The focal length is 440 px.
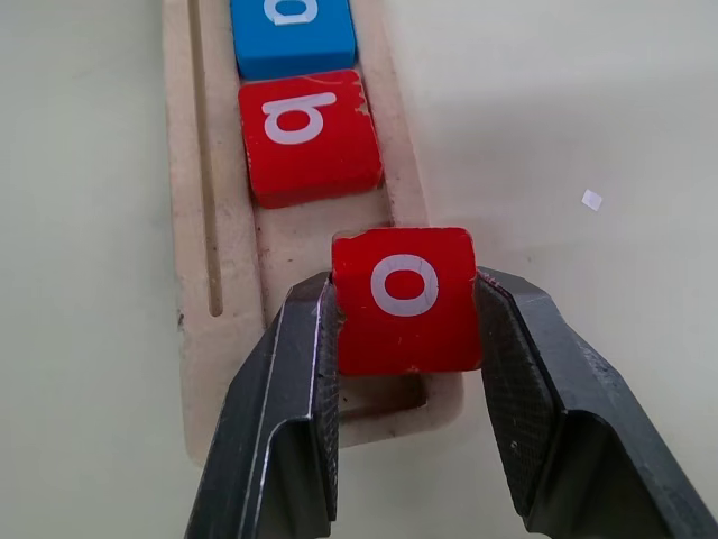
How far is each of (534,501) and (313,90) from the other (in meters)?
0.098

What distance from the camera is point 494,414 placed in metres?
0.081

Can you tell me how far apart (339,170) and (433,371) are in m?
0.050

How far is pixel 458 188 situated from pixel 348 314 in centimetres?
4.6

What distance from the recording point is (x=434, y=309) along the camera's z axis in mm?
92

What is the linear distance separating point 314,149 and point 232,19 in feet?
0.148

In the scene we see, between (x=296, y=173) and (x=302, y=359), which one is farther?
(x=296, y=173)

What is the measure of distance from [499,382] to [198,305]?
0.063m

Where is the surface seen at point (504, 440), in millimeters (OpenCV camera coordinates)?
(26, 29, 75)

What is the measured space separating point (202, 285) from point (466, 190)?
0.068 m

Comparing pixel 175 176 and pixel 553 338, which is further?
pixel 175 176

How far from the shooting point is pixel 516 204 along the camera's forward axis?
0.112 m

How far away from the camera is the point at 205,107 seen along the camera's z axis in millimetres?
110

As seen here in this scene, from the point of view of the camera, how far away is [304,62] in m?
0.114

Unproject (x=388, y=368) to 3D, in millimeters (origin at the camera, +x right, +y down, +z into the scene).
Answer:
(7, 20, 89)

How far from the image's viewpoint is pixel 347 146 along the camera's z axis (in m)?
0.106

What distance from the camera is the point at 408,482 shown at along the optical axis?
0.084m

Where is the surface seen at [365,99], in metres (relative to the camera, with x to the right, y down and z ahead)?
(0.003, -0.044, 0.114)

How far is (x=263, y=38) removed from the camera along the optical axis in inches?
4.45

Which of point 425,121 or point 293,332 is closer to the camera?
point 293,332

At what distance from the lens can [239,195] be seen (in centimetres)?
10.4
